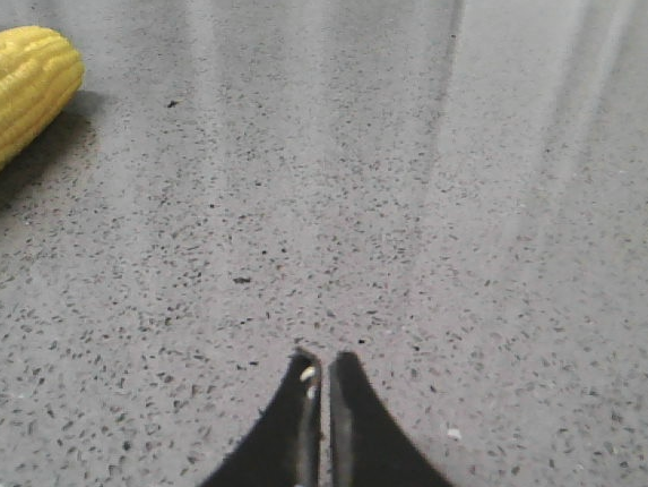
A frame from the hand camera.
Measured from the camera, the corn at (10,90) is 23.5 centimetres away.
Behind the spot at (93,218), at a greater camera distance, sits the spot at (97,134), by 5.7 centimetres.
The distance between the lens and the spot at (210,450) is 14.8 centimetres.
The estimated depth of the spot at (603,366) from the camera is 17.8 centimetres.
In camera coordinates, the spot at (428,94) has a depth of 34.9 centimetres.
The camera depth at the spot at (578,127) is 32.0 centimetres.
